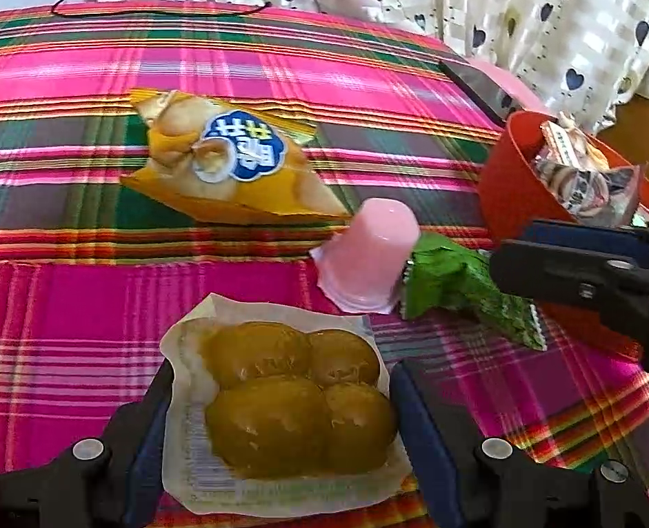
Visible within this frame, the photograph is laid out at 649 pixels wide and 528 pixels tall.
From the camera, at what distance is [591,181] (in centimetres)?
21.8

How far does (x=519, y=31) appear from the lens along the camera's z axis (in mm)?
719

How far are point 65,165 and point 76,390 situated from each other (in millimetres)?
141

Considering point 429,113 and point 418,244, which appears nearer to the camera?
point 418,244

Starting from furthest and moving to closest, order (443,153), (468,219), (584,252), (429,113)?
(429,113) → (443,153) → (468,219) → (584,252)

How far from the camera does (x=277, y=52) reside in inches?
15.48

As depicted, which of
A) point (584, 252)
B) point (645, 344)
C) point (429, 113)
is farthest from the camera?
point (429, 113)

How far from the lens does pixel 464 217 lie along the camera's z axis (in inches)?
10.59

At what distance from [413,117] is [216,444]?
33.2cm

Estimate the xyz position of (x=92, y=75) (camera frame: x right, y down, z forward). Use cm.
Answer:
(-18.6, -15.5, 28.4)

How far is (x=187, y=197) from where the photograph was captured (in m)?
0.17

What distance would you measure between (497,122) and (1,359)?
463 millimetres

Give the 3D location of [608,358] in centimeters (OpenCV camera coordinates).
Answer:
(17.7, 5.8, 21.6)

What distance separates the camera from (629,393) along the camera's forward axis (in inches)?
7.89

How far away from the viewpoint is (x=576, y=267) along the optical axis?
0.392ft

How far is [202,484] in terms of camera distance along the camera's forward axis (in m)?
0.09

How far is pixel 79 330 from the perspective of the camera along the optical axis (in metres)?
0.15

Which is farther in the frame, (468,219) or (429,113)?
(429,113)

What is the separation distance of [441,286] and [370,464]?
98mm

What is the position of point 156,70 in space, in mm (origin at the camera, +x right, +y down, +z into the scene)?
(-138, -163, 310)

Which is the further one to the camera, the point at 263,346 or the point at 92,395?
the point at 92,395

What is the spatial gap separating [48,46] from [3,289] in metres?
0.31

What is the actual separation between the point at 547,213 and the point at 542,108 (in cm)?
64.3
